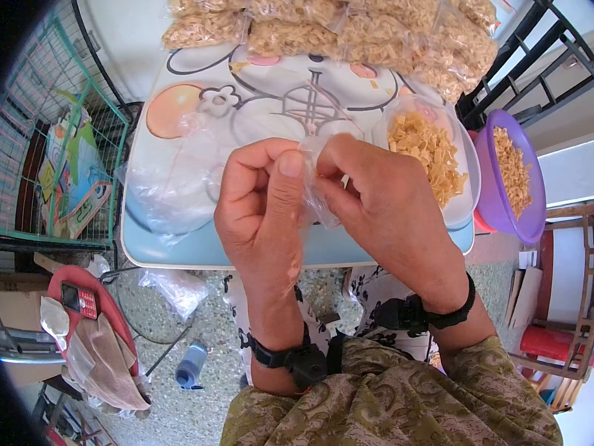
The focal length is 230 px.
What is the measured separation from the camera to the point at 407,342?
0.377m

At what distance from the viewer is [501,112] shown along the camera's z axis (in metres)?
0.389

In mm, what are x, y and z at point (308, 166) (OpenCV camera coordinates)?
(8, -39, 157)

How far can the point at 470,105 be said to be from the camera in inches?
40.19

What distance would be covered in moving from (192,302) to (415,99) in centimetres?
81.1

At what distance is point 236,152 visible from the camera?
14.4 cm

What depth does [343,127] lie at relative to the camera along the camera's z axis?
1.009 feet

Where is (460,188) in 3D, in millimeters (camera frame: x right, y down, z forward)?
(220, -48, 251)

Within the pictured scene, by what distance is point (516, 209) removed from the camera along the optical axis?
447mm

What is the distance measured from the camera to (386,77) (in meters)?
0.341

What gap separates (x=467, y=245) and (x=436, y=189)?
190 millimetres

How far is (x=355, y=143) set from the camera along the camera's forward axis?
13.8 cm

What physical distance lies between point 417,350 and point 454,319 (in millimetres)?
268

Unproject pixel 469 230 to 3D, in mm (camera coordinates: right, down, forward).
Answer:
(327, 15, 346)

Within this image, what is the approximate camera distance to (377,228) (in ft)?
0.460
